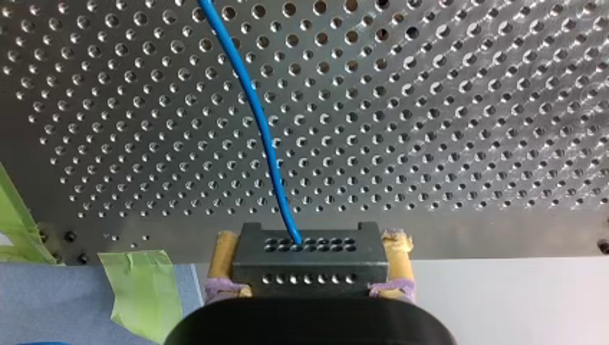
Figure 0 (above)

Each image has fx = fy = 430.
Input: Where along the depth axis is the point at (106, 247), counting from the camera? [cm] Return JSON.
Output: {"answer_cm": 42.3}
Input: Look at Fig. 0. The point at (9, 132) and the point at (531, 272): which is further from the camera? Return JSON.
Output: {"answer": "point at (531, 272)"}
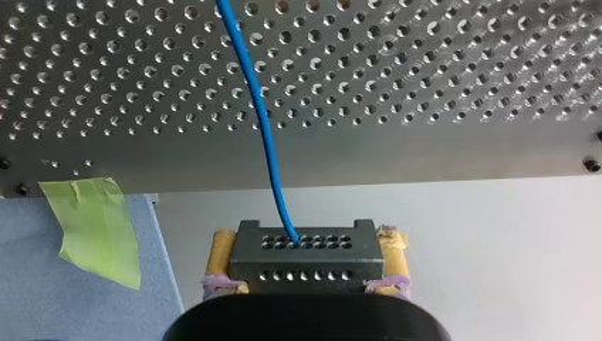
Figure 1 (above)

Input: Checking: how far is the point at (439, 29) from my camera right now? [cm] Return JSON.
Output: {"answer_cm": 28.8}
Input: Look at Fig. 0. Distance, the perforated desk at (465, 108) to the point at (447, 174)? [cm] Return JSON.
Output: {"answer_cm": 6.0}
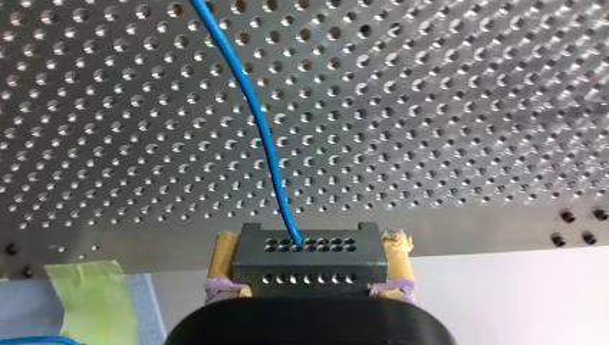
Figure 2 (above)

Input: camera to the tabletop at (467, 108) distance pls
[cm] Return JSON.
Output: {"answer_cm": 32.2}
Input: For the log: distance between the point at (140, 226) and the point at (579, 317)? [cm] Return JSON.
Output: {"answer_cm": 48.9}
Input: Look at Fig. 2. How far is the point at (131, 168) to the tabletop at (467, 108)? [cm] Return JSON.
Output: {"answer_cm": 26.4}
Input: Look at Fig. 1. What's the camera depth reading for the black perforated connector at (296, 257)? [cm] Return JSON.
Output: {"answer_cm": 10.1}
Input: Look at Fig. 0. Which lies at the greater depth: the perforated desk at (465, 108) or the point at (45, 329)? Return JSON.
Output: {"answer": "point at (45, 329)"}
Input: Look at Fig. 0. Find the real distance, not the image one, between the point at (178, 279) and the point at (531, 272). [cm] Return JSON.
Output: {"answer_cm": 36.1}
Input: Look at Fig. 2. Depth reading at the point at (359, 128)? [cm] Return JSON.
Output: {"answer_cm": 32.7}
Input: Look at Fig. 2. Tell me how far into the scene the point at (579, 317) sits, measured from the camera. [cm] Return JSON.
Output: {"answer_cm": 49.9}
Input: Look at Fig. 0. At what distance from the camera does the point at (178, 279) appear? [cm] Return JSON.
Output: {"answer_cm": 46.2}
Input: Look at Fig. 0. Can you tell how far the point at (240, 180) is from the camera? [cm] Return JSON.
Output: {"answer_cm": 36.7}
